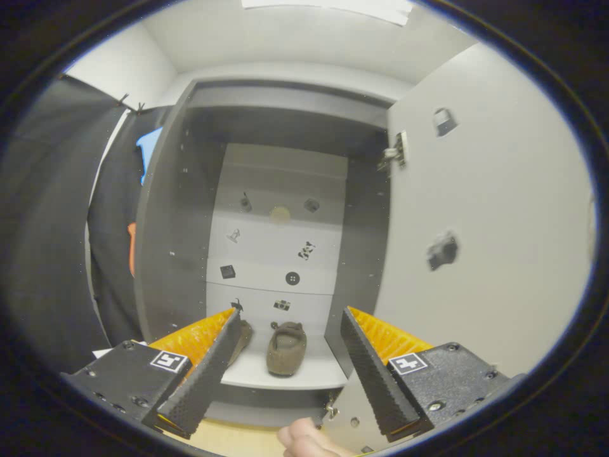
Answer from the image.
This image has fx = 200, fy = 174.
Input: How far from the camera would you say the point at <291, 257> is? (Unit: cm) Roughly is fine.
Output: 54 centimetres
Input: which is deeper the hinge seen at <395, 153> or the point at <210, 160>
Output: The point at <210, 160>
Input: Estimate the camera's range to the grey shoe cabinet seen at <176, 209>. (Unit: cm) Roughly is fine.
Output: 31 centimetres
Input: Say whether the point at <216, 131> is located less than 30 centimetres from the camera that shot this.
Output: No
